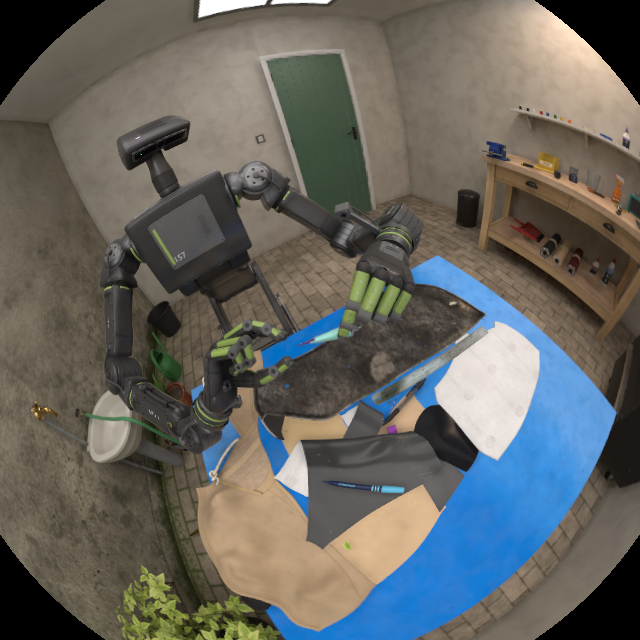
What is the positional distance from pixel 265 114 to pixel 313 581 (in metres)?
2.759

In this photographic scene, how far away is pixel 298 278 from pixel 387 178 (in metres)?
1.901

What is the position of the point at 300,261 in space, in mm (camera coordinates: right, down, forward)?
(-187, -560, 2171)

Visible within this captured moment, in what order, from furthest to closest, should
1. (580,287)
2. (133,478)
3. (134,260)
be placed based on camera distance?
(580,287) → (133,478) → (134,260)

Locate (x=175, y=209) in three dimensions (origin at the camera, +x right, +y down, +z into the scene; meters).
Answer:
(-0.345, -0.264, 0.436)

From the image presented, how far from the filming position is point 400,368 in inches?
18.16

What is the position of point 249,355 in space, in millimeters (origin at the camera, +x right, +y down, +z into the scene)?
(-91, 46, 287)

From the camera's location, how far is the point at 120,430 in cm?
79.7

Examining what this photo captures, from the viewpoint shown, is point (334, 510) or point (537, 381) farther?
point (537, 381)

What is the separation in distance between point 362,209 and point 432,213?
85.5cm

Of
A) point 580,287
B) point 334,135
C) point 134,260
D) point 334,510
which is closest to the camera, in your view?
point 334,510

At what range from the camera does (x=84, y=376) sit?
825 millimetres

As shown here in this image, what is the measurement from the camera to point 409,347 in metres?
0.489

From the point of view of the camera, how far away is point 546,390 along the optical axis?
0.316 meters

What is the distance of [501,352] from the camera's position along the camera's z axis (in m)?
0.412

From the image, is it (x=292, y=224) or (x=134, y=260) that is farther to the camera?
(x=292, y=224)

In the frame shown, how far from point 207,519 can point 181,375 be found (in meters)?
1.548

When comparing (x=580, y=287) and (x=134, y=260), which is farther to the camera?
(x=580, y=287)

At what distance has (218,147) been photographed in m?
1.571

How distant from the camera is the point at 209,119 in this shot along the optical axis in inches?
53.21

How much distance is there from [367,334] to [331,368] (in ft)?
0.392

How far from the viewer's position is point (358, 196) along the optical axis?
2441 millimetres

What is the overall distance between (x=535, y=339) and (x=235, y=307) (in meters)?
2.004
